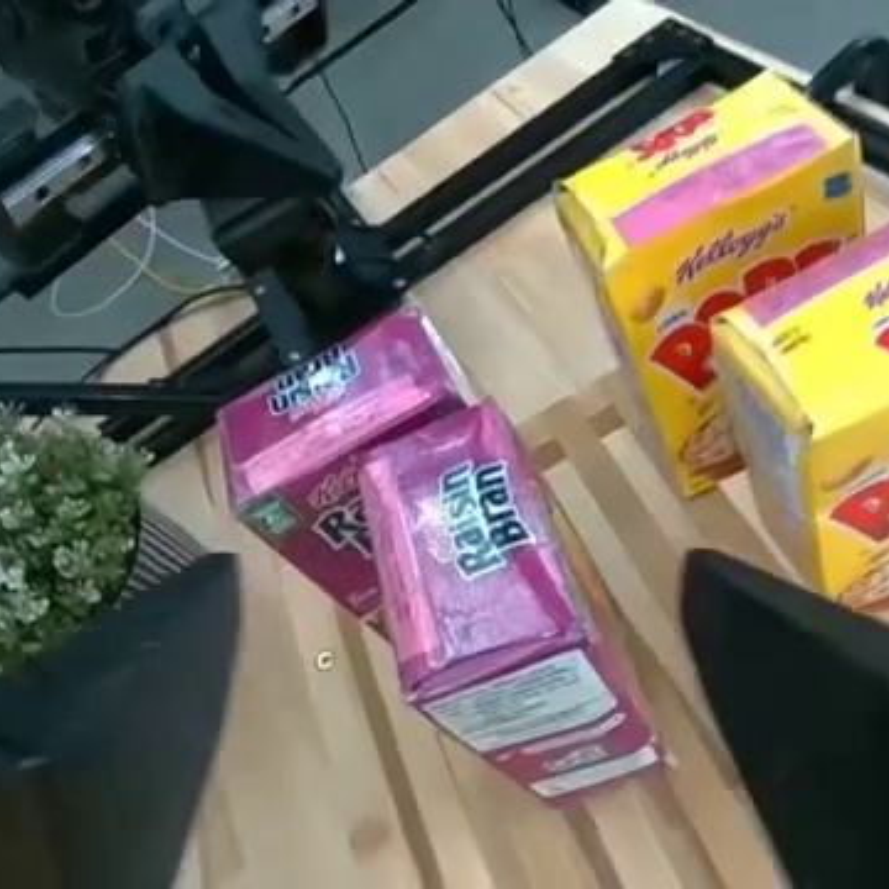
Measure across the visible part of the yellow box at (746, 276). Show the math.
Physical size: about 7.3 cm
Edges: (614, 337), (864, 224)
Size in the image = sqrt((864 - 614)^2 + (337 - 224)^2) = 274 px
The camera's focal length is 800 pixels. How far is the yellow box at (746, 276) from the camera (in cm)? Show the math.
Distance from the camera = focal length * physical size / size in the image = 800 * 7.3 / 274 = 21.3 cm
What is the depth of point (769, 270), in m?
0.221
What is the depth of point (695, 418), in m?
0.258
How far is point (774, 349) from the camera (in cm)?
17.2
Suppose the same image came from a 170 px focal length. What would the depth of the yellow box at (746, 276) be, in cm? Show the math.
Distance from the camera = focal length * physical size / size in the image = 170 * 7.3 / 274 = 4.5 cm
